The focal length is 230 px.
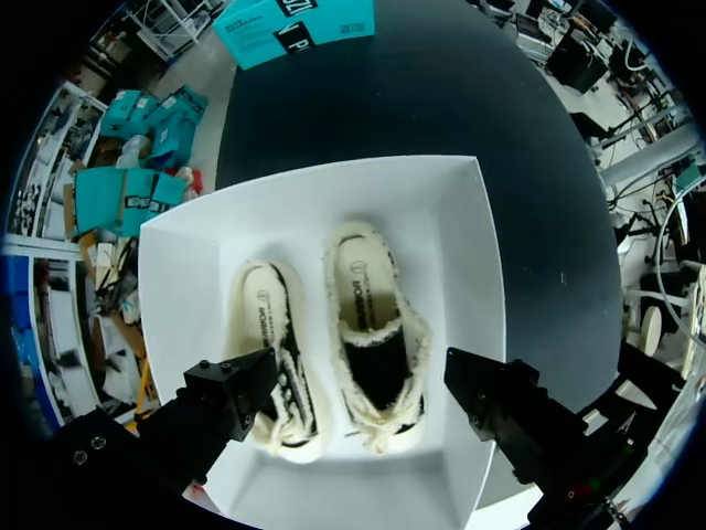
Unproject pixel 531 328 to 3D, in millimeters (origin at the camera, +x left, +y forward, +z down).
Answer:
(-232, 246, 77)

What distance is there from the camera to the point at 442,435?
9.68 inches

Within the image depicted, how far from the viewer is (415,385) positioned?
16.8cm

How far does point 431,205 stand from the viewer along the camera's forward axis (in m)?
0.233

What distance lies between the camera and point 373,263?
9.28 inches

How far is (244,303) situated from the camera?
9.82 inches

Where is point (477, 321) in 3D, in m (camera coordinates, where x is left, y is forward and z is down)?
(-0.093, 0.165, 0.040)

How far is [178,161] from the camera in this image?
1.078m

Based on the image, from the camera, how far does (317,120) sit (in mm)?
285

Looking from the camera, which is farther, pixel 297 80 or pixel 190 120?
pixel 190 120

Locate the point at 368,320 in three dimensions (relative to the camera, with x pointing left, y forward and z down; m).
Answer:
(-0.010, 0.233, 0.050)

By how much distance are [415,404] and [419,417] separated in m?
0.048

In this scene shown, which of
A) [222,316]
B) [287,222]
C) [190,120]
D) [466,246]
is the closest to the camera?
[466,246]

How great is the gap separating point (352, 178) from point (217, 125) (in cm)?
165.8

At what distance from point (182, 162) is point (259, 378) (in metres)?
1.747

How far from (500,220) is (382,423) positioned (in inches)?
10.64

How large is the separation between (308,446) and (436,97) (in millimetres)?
507

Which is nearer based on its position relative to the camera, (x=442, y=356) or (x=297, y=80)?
(x=442, y=356)

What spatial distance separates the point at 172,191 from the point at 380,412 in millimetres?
1303

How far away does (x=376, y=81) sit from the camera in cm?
28.1

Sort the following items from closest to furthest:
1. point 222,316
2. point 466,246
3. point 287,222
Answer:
point 466,246 → point 287,222 → point 222,316

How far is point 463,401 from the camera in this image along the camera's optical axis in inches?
3.14

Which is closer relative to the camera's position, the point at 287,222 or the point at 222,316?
the point at 287,222
